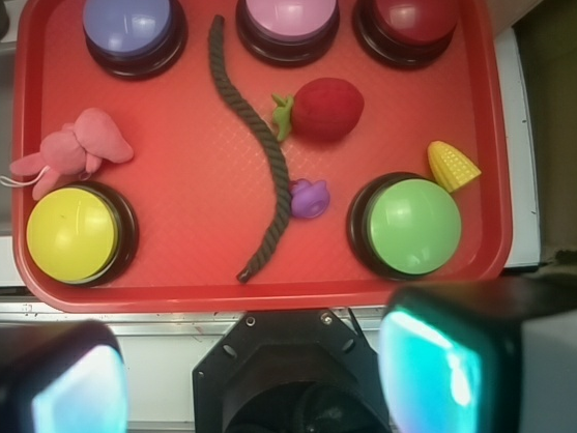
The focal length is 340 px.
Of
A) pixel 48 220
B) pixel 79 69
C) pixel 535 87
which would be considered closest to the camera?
pixel 48 220

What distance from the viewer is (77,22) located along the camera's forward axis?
0.275m

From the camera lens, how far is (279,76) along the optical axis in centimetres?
29.0

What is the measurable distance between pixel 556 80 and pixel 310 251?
0.893 ft

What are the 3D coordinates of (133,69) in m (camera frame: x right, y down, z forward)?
(-0.127, -0.122, 0.268)

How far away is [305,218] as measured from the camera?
27.3 cm

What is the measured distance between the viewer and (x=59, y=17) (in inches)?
10.75

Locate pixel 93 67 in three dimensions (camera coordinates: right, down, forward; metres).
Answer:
(-0.167, -0.129, 0.274)

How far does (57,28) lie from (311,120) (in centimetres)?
24.2

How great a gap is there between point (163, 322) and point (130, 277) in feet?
0.153

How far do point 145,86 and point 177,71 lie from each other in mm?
30

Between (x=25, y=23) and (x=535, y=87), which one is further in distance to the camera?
(x=535, y=87)

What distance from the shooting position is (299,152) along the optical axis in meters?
0.289

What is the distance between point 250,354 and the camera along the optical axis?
0.263 m

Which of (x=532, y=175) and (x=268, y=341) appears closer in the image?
(x=268, y=341)

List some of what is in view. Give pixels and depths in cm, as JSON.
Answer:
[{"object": "small red plush strawberry", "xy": [326, 109], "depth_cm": 24.9}, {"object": "red button", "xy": [415, 5], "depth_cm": 26.8}, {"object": "red tray", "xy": [190, 173], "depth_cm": 27.9}]

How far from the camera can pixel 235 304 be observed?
0.268 metres

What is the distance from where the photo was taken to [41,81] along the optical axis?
0.268 meters
